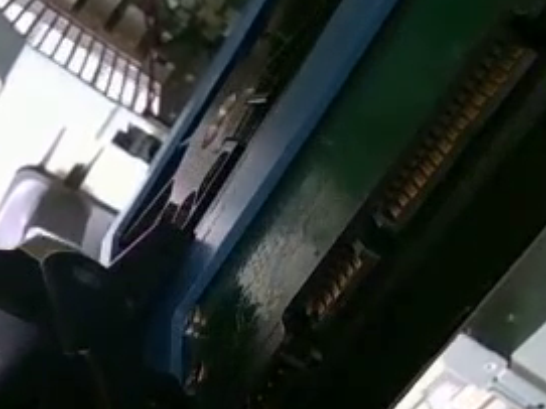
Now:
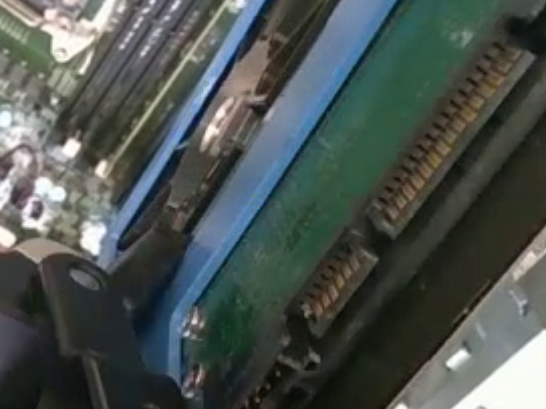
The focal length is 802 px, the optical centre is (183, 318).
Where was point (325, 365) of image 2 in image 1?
moved
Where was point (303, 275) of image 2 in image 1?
moved
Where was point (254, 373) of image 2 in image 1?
moved
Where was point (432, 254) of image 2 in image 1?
moved
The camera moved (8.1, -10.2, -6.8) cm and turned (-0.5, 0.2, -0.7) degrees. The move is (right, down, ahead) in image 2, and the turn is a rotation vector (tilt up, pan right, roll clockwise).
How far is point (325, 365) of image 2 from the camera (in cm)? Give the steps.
Match in image 1: it moved, so can't triangulate
Depth by eye ≈ 10.6 cm
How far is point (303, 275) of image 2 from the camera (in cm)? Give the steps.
Match in image 1: it moved, so can't triangulate
Depth by eye ≈ 10.7 cm
